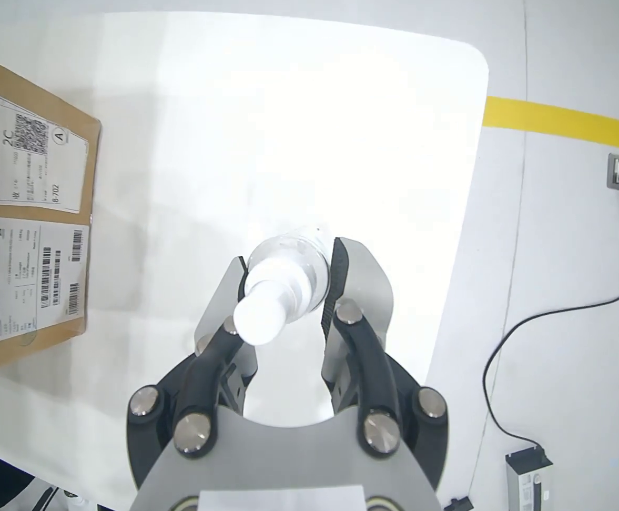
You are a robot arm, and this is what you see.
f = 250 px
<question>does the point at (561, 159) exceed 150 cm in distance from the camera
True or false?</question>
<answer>False.</answer>
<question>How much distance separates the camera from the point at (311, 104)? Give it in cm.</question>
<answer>23.5</answer>
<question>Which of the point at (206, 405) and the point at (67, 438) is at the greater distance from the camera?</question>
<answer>point at (67, 438)</answer>
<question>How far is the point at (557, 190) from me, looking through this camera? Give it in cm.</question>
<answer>79.7</answer>
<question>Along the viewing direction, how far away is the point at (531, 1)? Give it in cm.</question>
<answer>77.7</answer>
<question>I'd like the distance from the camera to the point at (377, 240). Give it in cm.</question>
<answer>24.5</answer>
